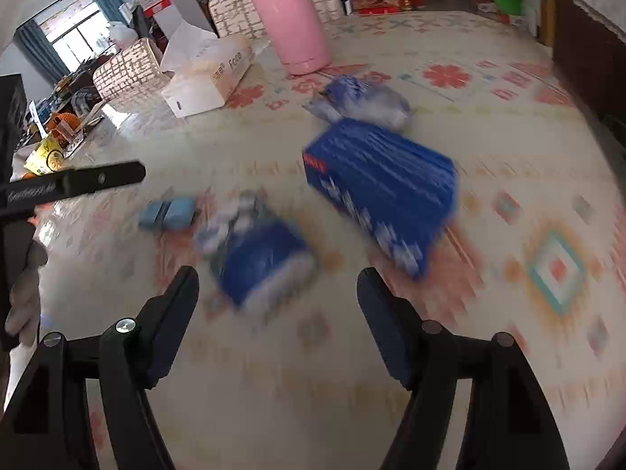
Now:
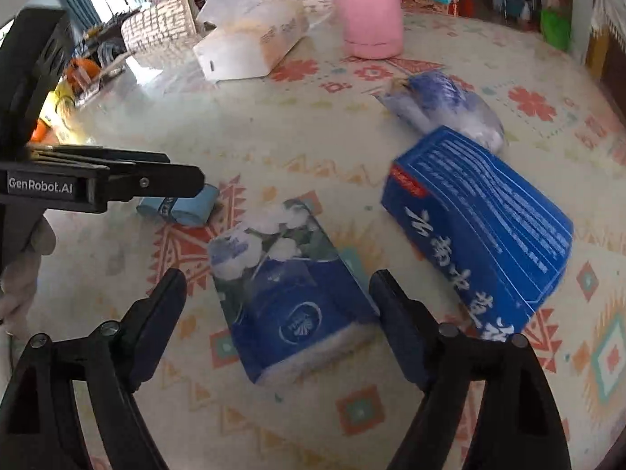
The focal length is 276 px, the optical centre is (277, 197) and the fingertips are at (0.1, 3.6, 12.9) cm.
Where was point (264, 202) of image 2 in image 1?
[229, 200]
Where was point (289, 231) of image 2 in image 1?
[243, 212]
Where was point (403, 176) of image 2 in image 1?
[311, 159]
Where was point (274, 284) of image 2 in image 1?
[237, 249]
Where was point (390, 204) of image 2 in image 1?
[312, 181]
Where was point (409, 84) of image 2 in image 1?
[325, 91]
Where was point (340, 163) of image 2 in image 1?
[281, 162]
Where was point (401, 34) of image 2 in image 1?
[325, 48]
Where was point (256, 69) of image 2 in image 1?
[214, 102]
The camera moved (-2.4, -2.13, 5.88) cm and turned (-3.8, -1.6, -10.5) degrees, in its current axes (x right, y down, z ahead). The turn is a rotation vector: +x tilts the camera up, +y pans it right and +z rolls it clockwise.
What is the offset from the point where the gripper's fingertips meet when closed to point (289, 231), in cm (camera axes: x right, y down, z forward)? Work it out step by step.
Same point in image 1: (243, 212)
Lens distortion: small
Corrected for the turn = (243, 212) rotated by (3.8, 1.6, 10.5) degrees = (250, 188)
Shift in y = 188 - 231 = -43 px
Pixels from centre = 188 - 197 = -9 px
Depth = (focal length * move down - pixels from centre * move ahead) / shift = (276 * (-2.13) - (-9) * 5.88) / (-43) = (-587.88 - (-52.92)) / (-43) = -534.96 / (-43) = 12.4 cm
Right of the camera = (x - centre x) * depth / focal length = (289 - 277) * 12.4 / 276 = 0.5 cm
Down from the camera = (y - centre y) * depth / focal length = (231 - 197) * 12.4 / 276 = 1.5 cm
From the fingertips = (right, down, depth) - fingertips = (0.5, 1.5, 12.4) - (0.1, 3.6, 12.9) = (0.4, -2.1, -0.5) cm
Between the fingers? no
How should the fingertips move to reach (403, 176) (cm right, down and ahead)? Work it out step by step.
Same point in image 1: (311, 159)
Lens distortion: too large to triangulate
Estimated depth: about 11.4 cm
Right of the camera: about 5.7 cm
Down from the camera: about -1.0 cm
From the fingertips = (right, down, depth) - fingertips = (5.7, -1.0, 11.4) - (0.1, 3.6, 12.9) = (5.6, -4.6, -1.5) cm
Between the fingers? no
